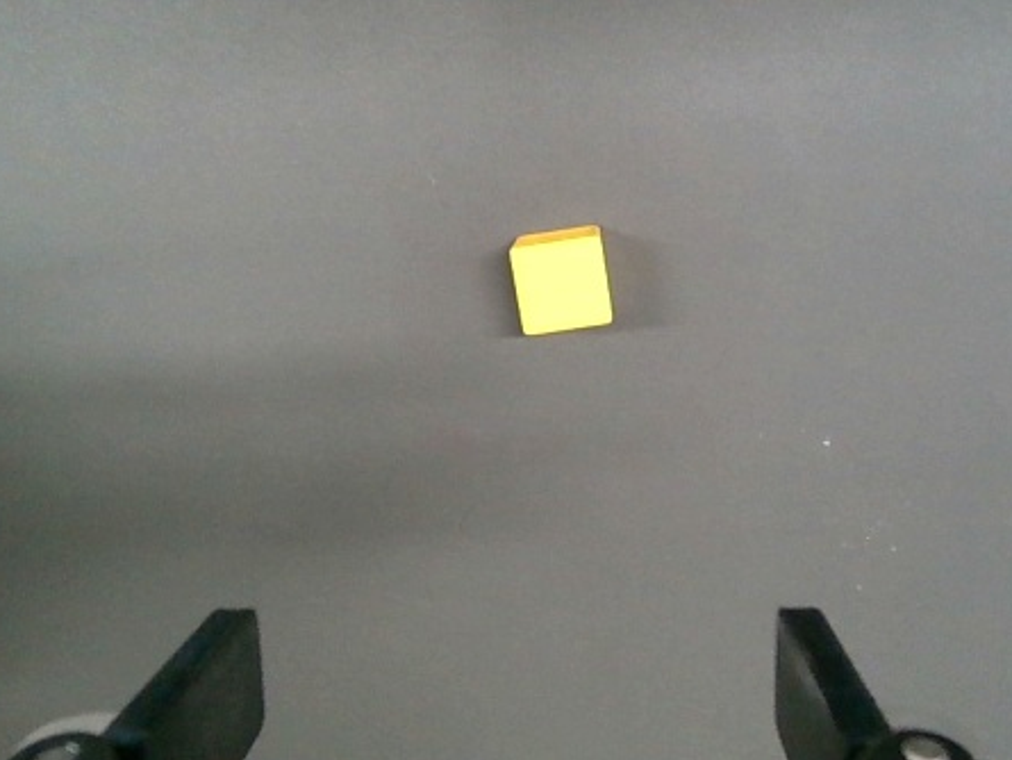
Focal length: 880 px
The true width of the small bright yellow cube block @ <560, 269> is 5.1 centimetres.
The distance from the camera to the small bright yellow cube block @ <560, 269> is 48.3 centimetres.
